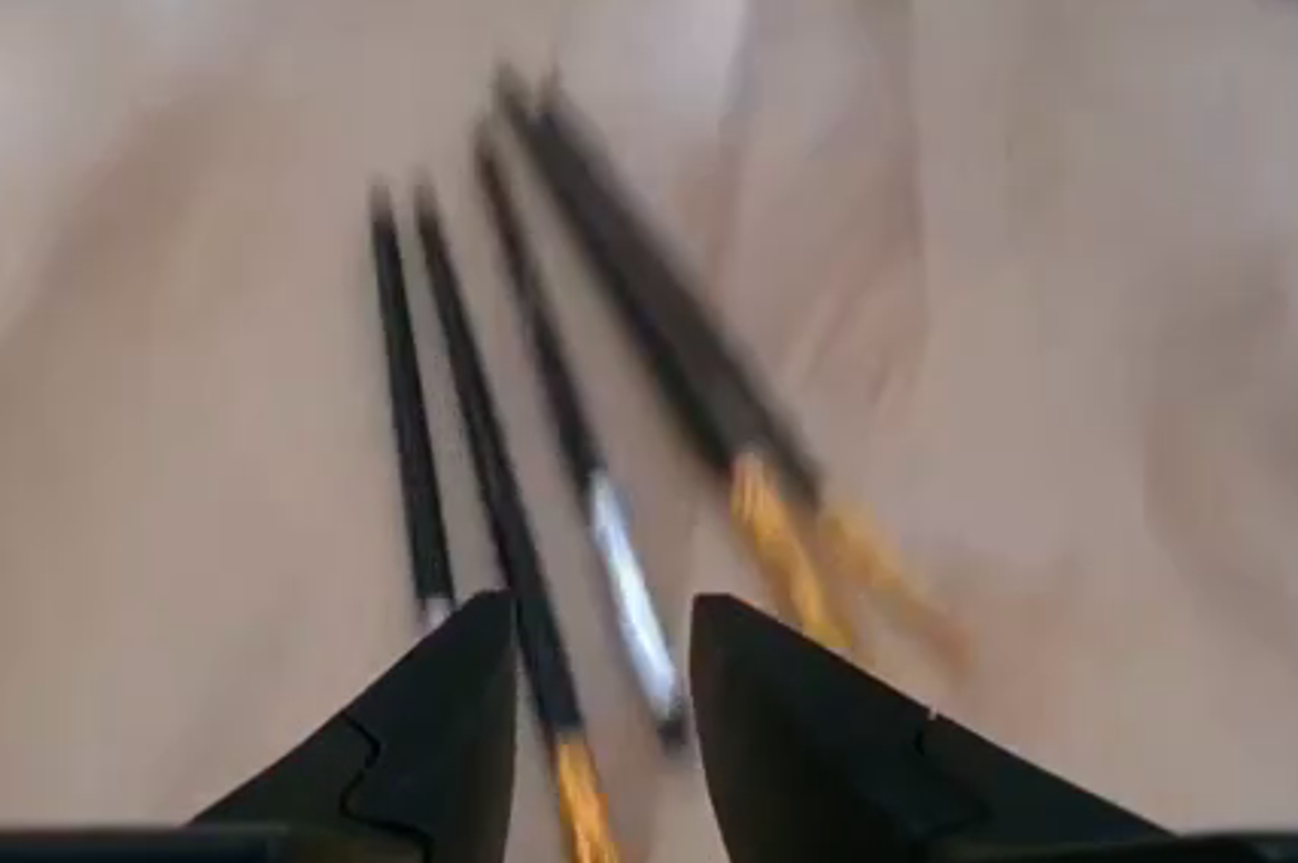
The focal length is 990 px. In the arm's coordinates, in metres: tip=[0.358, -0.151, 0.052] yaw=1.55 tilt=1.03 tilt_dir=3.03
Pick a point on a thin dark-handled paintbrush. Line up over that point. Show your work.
Thin dark-handled paintbrush: pixel (603, 508)
Spot straight below the gripper: (529, 823)
Gap right in the picture ~ 0.014 m
Gap up in the picture ~ 0.060 m
Picture right, in the arm's axes = (cos(yaw), sin(yaw)) = (cos(1.55), sin(1.55)) = (0.021, 1.000)
Picture up, in the arm's axes = (-sin(yaw), cos(yaw)) = (-1.000, 0.021)
Move = gap right * picture right + gap up * picture up = 0.014 * (0.021, 1.000) + 0.060 * (-1.000, 0.021) = (-0.060, 0.015) m
New position = tip + move = (0.358, -0.151) + (-0.060, 0.015) = (0.298, -0.136) m
Distance to move = sqrt((-0.060)**2 + 0.015**2) = 0.062 m
Lined up before moving (within 0.02 m)? 0.062 >= 0.02, so no
